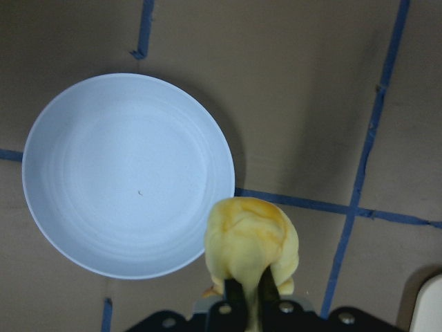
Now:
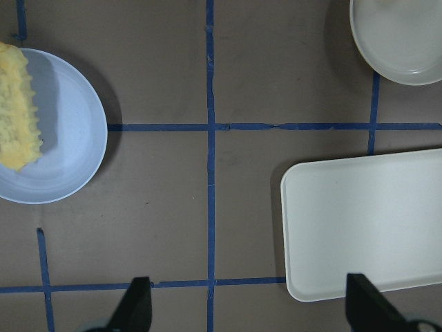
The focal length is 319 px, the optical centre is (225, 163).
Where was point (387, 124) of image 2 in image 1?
out of view
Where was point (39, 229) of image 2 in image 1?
[107, 300]
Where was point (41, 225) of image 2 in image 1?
[111, 296]
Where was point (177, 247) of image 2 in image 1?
out of view
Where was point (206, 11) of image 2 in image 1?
[383, 67]
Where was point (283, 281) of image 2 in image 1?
out of view
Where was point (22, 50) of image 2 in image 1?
[145, 78]
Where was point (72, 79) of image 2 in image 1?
[196, 124]
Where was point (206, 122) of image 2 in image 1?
[347, 203]
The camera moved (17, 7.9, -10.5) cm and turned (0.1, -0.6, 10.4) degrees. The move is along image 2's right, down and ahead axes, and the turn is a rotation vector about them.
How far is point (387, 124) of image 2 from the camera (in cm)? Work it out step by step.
Same point in image 1: out of view, so can't triangulate
Estimated depth ≈ 47.4 cm
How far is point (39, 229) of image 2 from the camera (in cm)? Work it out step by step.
Same point in image 1: (107, 300)
Lens distortion: small
Corrected for the turn = (107, 300) rotated by (-0.1, 0.6, -10.4) degrees = (137, 319)
Parallax in x = 137 − 39 = 98 px
Pixels from centre = 137 − 225 = -88 px
Depth = (focal length × move right − pixels from centre × move ahead) / parallax = (319 × 17 − (-88) × (-10.5)) / 98 = (5423 − 924) / 98 = 4499 / 98 = 45.9 cm
